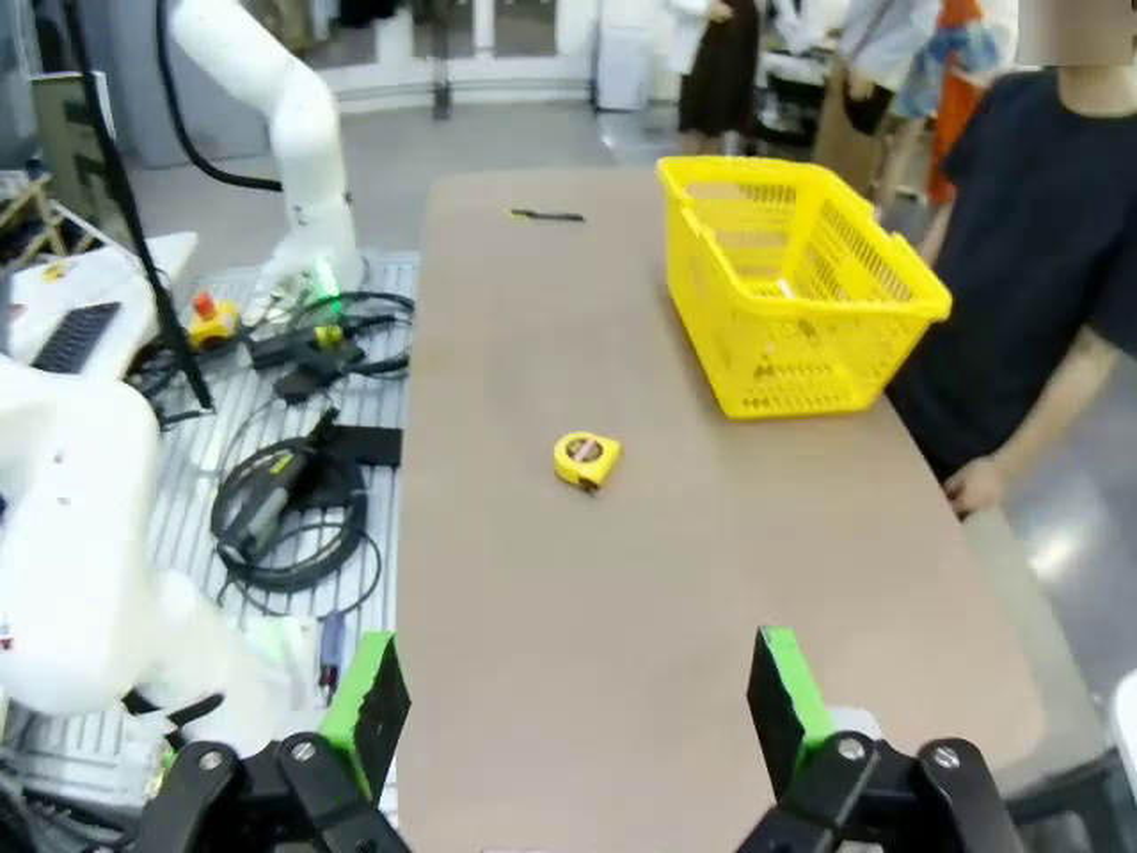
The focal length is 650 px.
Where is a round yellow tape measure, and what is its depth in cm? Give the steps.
Location: (587, 457)
Opposite edges: (555, 445), (610, 469)
Span in the image = sqrt((610 - 555)^2 + (469 - 445)^2) = 60 px
Physical span ≈ 6.2 cm
Distance from the camera = focal length * physical span / span in the image = 650 * 6.2 / 60 = 67.2 cm
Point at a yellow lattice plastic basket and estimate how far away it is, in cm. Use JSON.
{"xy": [784, 327], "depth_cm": 59.5}
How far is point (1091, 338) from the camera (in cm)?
62.6
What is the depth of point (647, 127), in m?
3.530
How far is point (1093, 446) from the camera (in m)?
2.051
